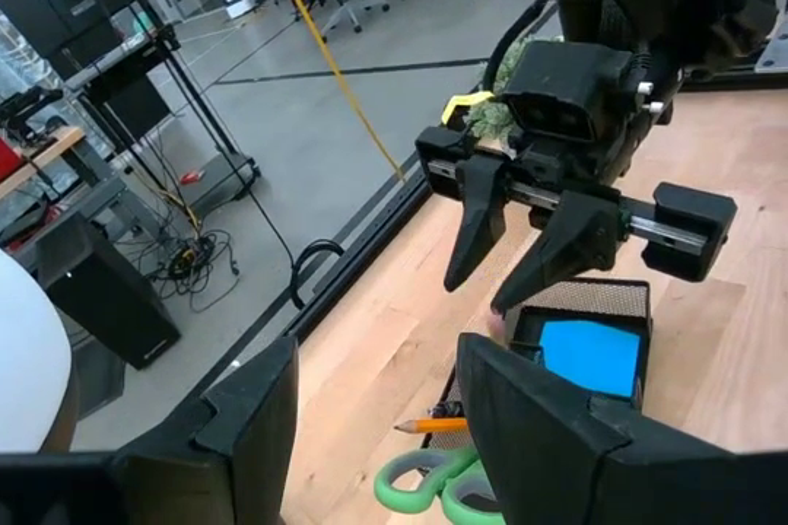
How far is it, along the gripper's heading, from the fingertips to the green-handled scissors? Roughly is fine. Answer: approximately 10 centimeters
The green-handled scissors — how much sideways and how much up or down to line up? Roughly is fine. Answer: 5 centimeters to the right, 13 centimeters down
